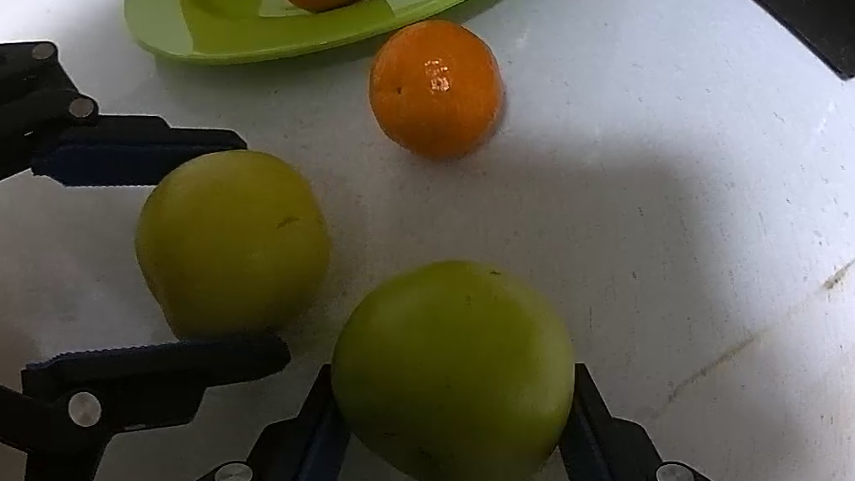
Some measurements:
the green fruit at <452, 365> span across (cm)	5
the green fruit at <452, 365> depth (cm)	9
